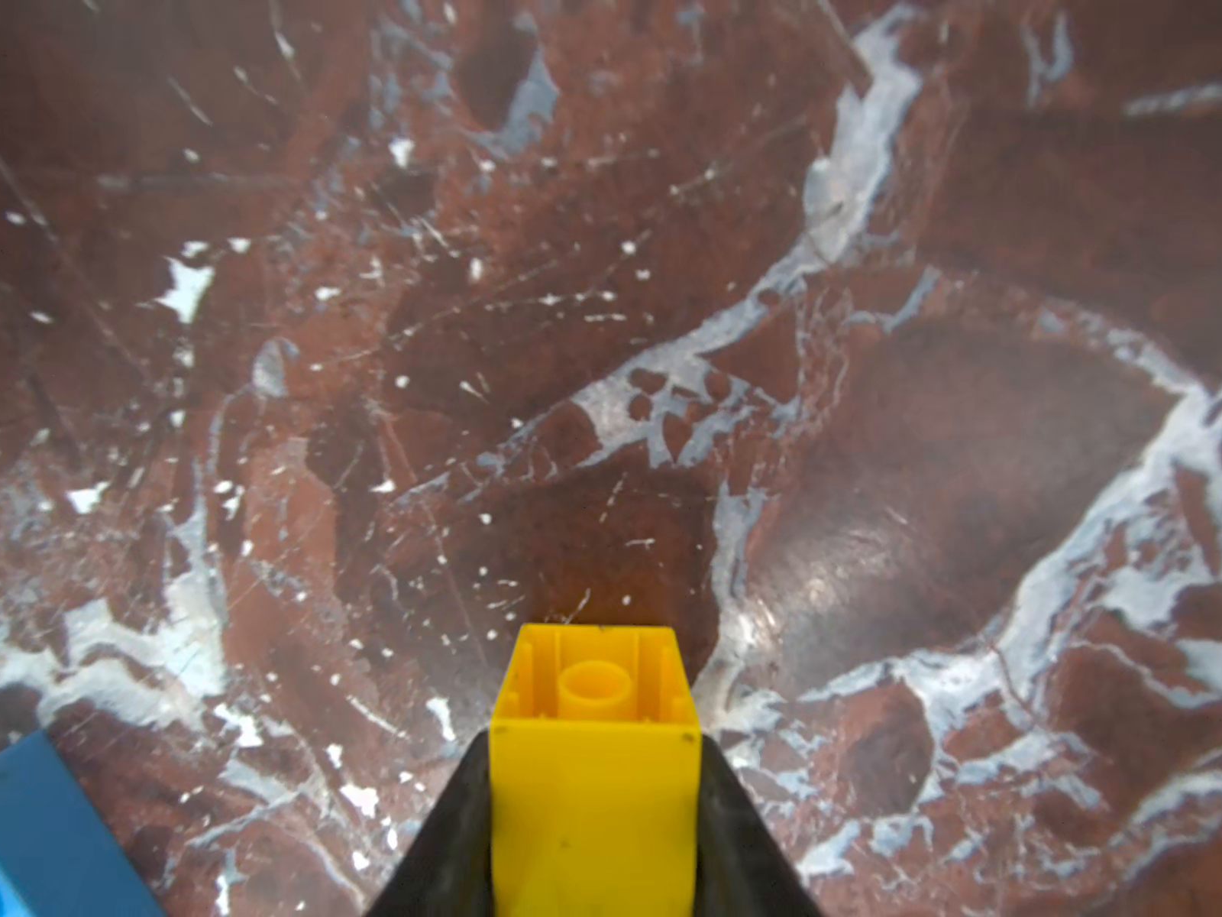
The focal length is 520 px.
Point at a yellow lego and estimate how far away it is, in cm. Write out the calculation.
Position in the image: (593, 727)
Edges: (489, 770), (699, 770)
Size in the image = 699 − 489 = 210 px
True size ≈ 3.2 cm
Depth = focal length × true size / size in the image = 520 × 3.2 / 210 = 7.9 cm
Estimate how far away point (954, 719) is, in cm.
10.8
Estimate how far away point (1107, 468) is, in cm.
9.9
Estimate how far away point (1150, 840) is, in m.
0.108
